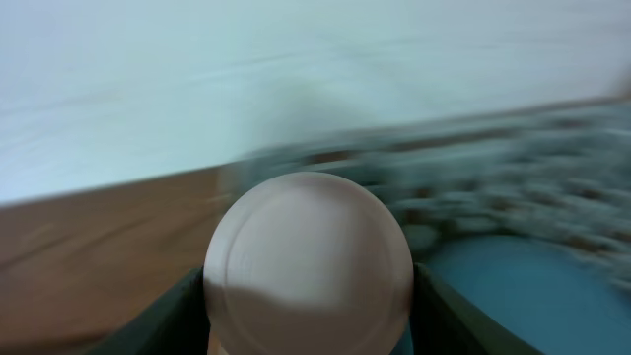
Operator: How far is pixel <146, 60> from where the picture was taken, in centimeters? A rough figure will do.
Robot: 31 cm.
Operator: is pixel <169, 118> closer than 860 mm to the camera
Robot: Yes.
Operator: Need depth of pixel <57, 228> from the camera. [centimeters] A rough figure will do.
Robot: 40 cm.
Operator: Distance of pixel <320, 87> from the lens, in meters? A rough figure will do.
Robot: 0.37 m.
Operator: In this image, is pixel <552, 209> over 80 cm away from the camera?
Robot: No.
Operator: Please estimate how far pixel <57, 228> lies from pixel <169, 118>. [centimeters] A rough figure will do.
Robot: 21 cm.
